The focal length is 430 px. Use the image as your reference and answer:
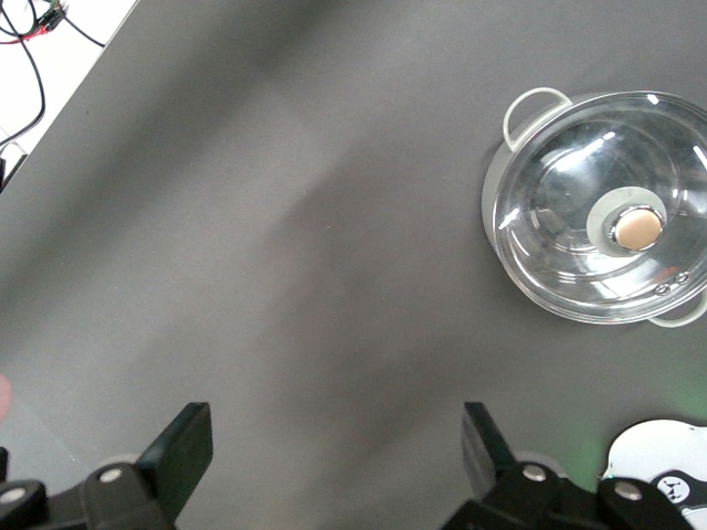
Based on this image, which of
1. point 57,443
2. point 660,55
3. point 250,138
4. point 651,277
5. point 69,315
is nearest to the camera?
point 651,277

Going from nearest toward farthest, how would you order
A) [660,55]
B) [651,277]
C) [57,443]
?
[651,277] < [660,55] < [57,443]

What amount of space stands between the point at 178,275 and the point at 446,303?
43.4 cm

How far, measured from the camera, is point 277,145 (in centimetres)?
60.7

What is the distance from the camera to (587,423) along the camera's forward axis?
2.116 ft

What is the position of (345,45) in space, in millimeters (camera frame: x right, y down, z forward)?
(-15, -286, 550)

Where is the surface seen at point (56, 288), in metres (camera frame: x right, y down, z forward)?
(-0.538, 0.040, 0.761)

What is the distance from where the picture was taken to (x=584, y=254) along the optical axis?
0.524 meters

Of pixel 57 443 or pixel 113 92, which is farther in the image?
pixel 57 443

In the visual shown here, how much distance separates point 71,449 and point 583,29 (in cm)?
115.2

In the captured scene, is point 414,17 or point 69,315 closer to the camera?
point 414,17

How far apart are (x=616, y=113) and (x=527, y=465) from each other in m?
0.425

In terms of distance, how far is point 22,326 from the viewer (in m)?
0.803

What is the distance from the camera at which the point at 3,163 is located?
28.08 inches

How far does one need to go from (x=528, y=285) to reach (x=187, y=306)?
1.764 ft

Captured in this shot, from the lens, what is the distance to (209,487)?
2.749ft

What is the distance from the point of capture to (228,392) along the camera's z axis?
756 mm

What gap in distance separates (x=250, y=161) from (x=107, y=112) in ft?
0.783

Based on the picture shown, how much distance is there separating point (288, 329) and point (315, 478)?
30.0 centimetres

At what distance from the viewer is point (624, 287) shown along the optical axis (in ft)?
1.528

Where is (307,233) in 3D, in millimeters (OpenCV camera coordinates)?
(-73, -49, 638)

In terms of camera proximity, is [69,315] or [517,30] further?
[69,315]

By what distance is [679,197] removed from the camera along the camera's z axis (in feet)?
1.532
